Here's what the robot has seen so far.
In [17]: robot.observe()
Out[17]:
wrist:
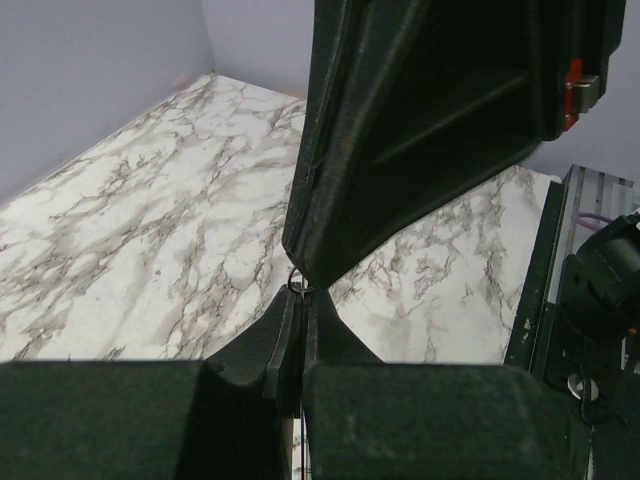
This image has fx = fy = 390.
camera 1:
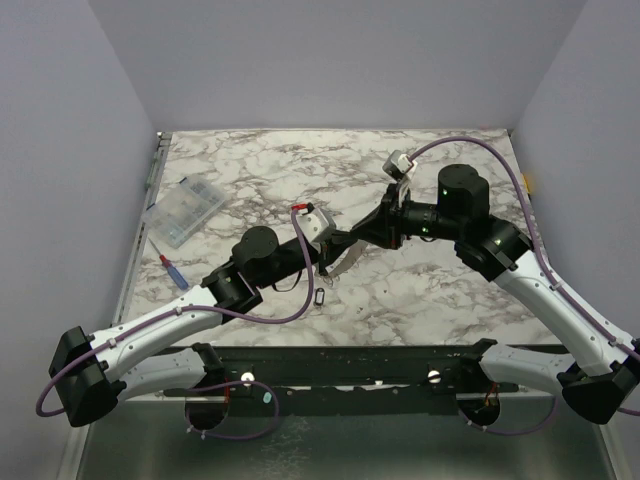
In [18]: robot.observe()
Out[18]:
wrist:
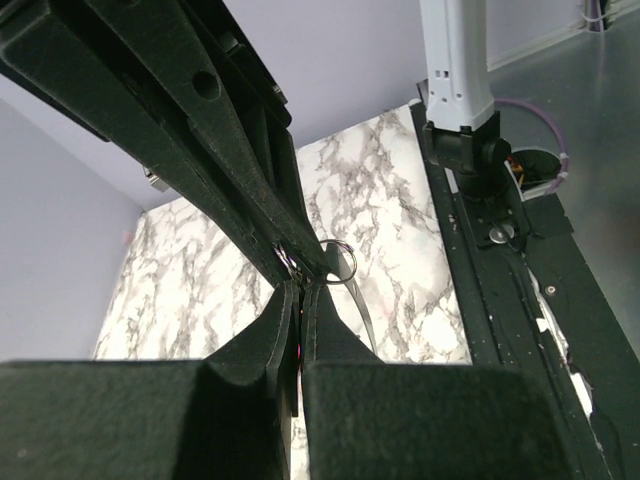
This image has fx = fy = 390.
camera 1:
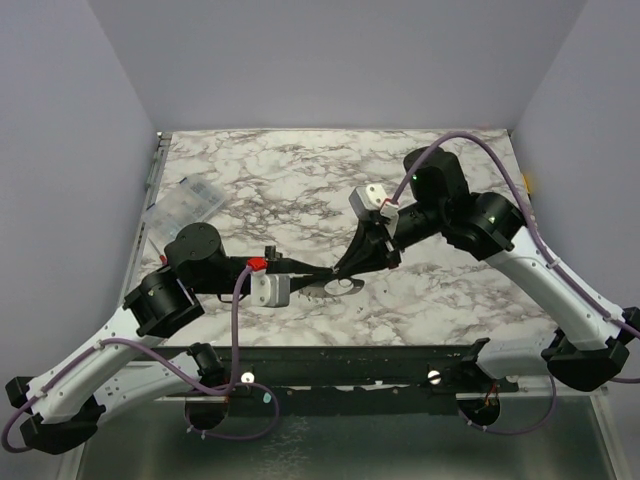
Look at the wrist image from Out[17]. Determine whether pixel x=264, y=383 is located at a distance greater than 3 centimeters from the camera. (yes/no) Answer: yes
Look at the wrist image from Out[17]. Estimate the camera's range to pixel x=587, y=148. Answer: Its depth is about 61.6 centimeters.
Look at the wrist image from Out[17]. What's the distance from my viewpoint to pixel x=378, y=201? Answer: Estimated at 11.2 centimeters.
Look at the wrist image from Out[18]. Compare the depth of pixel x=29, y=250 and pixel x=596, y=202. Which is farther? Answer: Pixel x=29, y=250.
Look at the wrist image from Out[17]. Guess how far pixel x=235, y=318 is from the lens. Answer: 45.9 centimeters from the camera.
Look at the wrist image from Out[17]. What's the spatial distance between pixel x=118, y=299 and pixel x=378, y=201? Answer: They're about 45.4 centimeters apart.
